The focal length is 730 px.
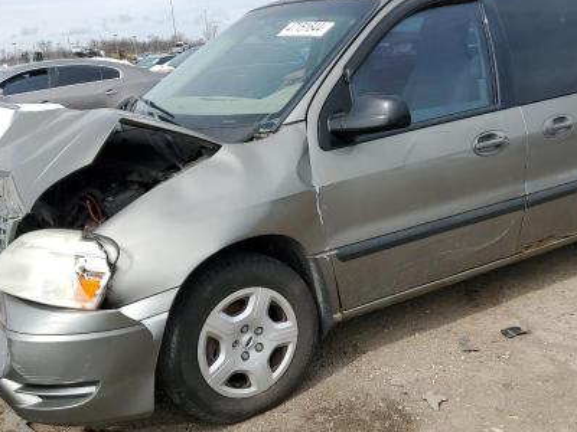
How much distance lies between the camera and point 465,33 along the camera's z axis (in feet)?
12.1

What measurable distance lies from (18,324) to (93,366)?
32cm

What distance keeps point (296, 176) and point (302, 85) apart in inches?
18.1

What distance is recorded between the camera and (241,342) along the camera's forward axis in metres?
3.07

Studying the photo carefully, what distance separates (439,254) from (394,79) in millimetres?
879

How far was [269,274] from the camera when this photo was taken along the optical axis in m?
3.08

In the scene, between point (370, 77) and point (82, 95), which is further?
point (82, 95)

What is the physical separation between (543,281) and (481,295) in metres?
0.46

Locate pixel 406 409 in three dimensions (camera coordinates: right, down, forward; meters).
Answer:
(0.52, 0.85, 3.17)

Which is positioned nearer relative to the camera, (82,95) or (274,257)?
(274,257)

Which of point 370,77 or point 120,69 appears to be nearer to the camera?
point 370,77

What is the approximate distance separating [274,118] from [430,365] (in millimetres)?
1418

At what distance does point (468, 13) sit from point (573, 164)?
1.03m

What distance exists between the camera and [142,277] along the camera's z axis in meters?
2.75

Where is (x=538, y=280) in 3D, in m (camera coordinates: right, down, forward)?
(1.57, 0.40, 4.47)

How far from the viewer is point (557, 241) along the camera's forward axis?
4.08m

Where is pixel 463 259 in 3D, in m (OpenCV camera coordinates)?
(0.90, 0.22, 3.67)

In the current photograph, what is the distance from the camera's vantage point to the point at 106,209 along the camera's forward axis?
3.13 metres

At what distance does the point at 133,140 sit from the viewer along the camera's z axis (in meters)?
3.19

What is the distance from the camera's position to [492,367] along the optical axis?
3452mm

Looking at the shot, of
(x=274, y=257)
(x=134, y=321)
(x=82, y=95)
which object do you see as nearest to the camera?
(x=134, y=321)

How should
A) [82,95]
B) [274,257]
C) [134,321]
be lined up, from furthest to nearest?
[82,95]
[274,257]
[134,321]

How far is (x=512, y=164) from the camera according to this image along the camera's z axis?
3680 mm
